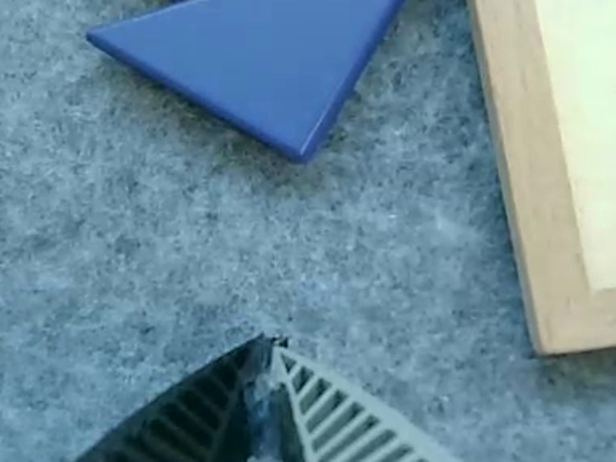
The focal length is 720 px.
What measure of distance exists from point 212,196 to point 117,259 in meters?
0.022

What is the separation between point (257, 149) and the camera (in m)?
0.136

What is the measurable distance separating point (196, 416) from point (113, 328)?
3.6cm

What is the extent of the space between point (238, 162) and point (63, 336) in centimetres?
4.7

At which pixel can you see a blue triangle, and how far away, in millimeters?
[276, 47], 128 millimeters

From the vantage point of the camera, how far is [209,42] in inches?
5.09

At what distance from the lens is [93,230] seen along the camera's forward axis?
138 millimetres

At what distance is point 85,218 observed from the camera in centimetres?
13.8

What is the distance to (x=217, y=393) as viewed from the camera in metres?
0.114

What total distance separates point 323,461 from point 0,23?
106 millimetres

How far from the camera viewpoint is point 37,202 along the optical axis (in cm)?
13.9

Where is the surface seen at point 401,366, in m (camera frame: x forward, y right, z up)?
(0.130, 0.017, -0.024)

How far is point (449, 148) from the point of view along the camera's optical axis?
0.133 m

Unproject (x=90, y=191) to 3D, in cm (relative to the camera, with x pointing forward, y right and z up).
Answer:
(13.9, -4.2, 0.8)

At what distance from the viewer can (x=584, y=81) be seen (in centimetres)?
12.8
